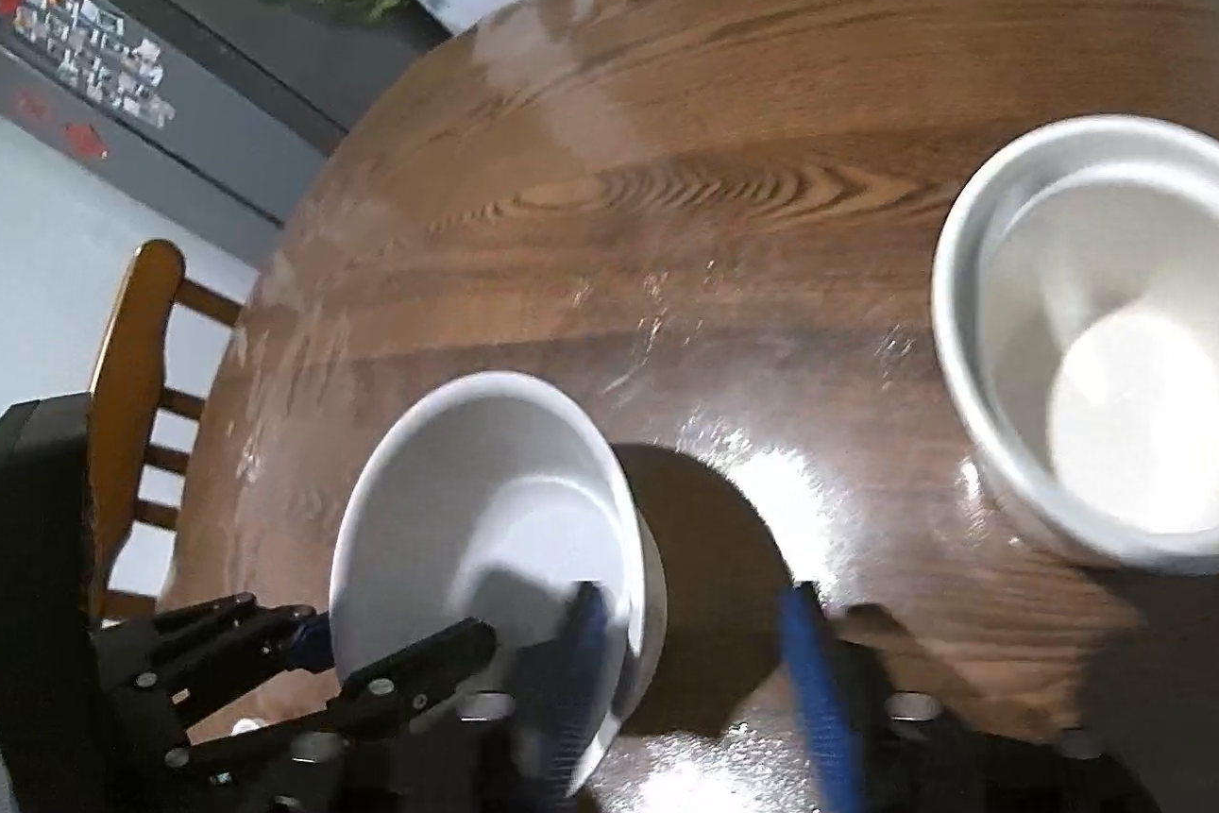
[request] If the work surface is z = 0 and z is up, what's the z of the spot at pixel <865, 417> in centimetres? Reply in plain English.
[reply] Relative to the work surface, the height of the spot at pixel <865, 417> is 0.0cm.
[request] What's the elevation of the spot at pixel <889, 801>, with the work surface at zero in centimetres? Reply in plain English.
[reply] The spot at pixel <889, 801> is 6.7cm above the work surface.
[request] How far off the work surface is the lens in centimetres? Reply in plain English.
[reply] The camera is 14.7cm above the work surface.
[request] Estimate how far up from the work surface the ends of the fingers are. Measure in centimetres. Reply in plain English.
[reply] The tool tip's height over the work surface is 2.6cm.
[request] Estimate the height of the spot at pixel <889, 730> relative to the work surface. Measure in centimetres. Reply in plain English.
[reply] The spot at pixel <889, 730> is 5.8cm above the work surface.
